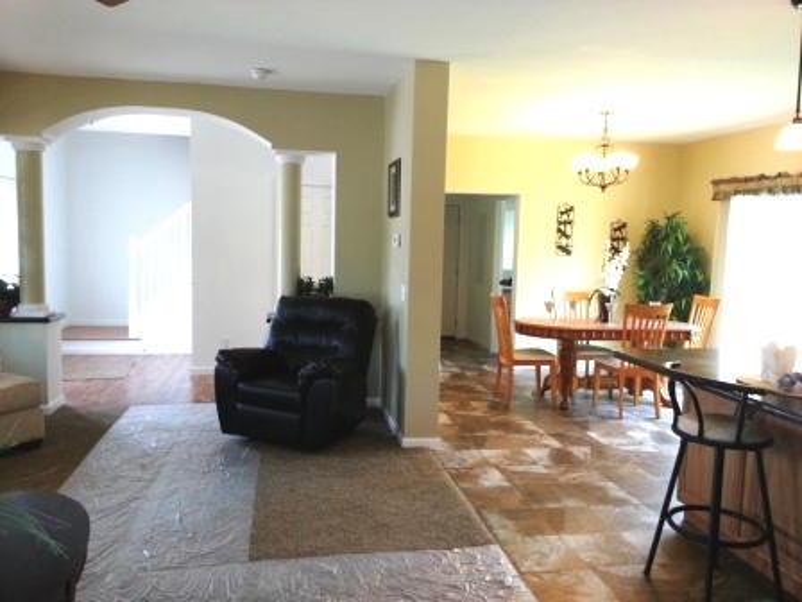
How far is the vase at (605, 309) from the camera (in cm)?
557.4
